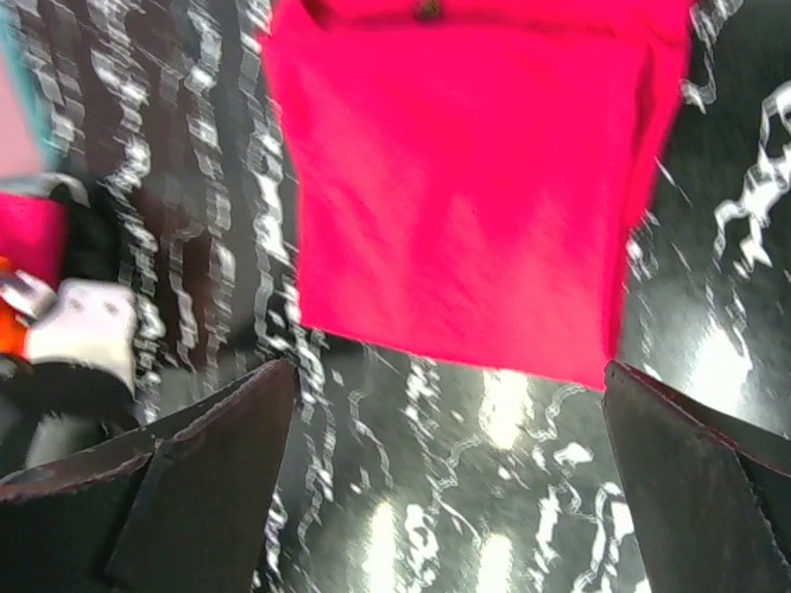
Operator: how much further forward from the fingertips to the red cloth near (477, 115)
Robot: 17.2 cm along the approach axis.
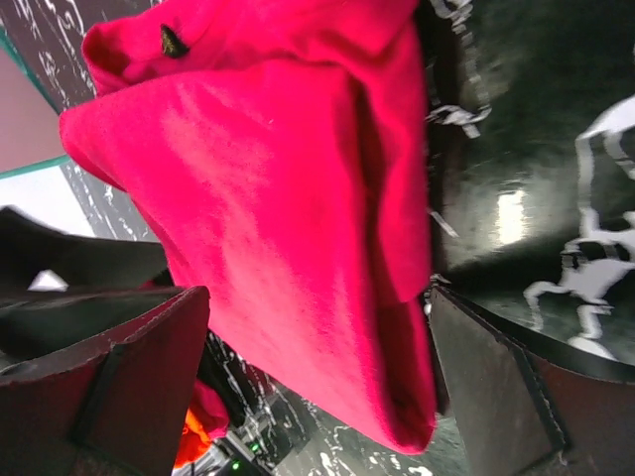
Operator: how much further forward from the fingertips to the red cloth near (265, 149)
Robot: 3.7 cm along the approach axis.
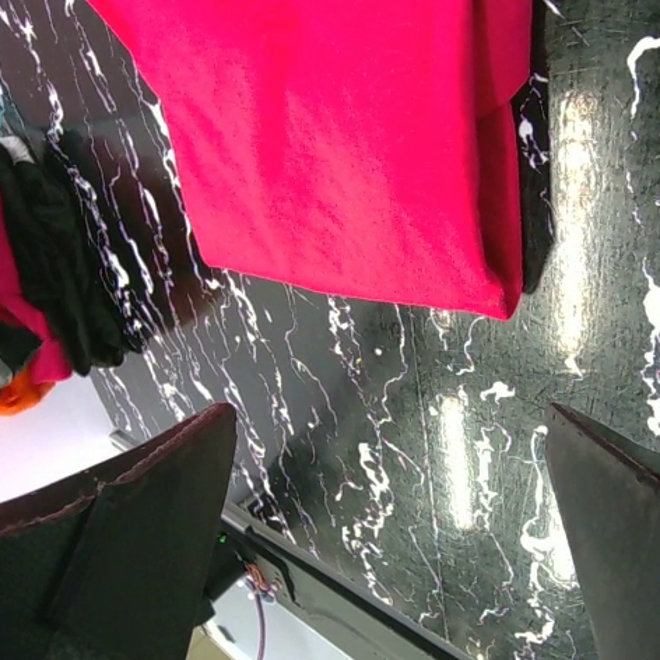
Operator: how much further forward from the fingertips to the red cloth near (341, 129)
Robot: 12.8 cm along the approach axis.
